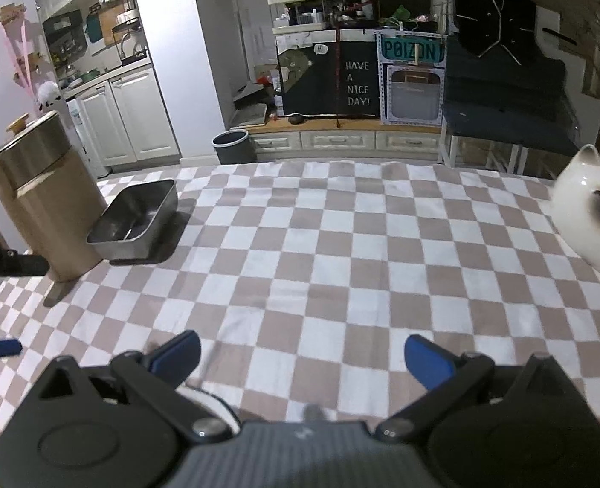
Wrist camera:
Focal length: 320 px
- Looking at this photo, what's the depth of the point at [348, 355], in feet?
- 0.8 feet
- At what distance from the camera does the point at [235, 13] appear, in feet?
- 6.1 feet
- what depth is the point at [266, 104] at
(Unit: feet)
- 7.1 feet
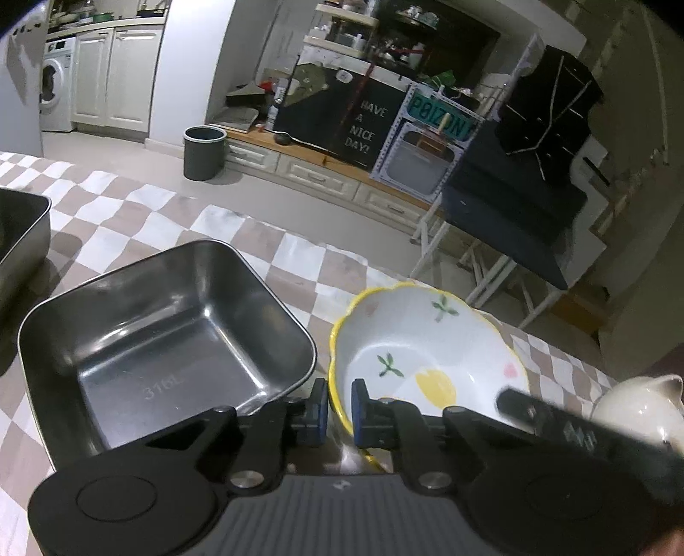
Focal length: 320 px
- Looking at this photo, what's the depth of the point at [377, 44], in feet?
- 4.1 feet
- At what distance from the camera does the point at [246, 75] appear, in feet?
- 5.3 feet
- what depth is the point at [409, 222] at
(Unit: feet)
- 6.0 feet
